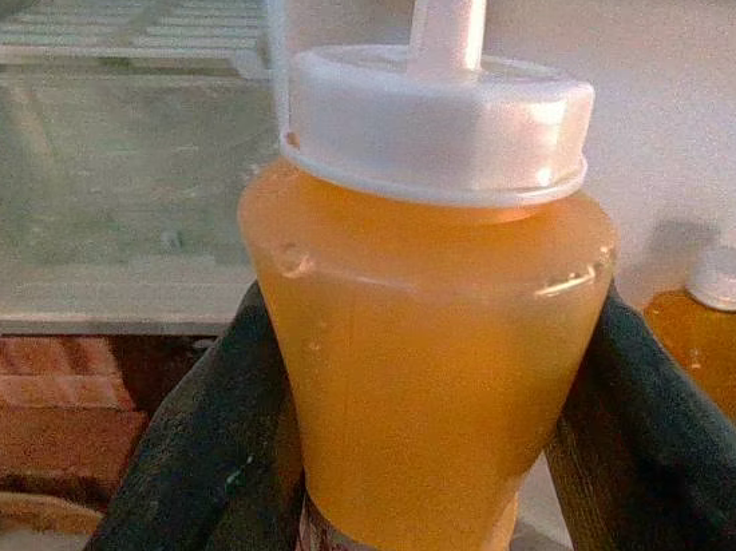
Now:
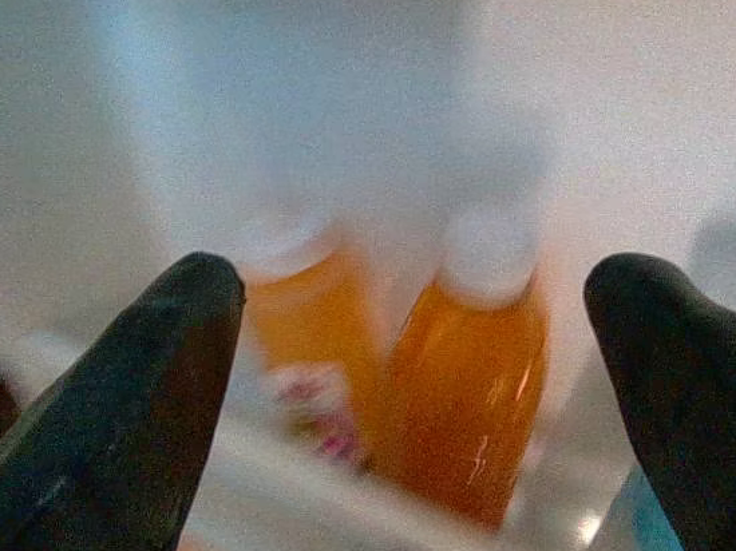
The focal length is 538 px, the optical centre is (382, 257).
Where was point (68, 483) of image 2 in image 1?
on the gripper
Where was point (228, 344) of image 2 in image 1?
on the gripper
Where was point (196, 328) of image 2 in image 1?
on the gripper
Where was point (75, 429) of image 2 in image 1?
on the gripper
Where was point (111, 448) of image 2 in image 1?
on the gripper
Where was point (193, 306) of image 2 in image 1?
on the gripper
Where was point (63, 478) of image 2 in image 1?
on the gripper
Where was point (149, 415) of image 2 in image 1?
on the gripper
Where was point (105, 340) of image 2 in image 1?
on the gripper
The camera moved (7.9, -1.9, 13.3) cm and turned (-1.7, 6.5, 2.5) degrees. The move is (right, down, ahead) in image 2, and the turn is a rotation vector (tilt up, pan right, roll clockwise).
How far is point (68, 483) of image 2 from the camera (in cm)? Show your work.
Match in image 1: it moves with the camera, so can't triangulate
Estimated depth ~ 5.2 cm
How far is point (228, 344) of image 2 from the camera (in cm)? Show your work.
Match in image 1: it moves with the camera, so can't triangulate
Estimated depth ~ 8.9 cm
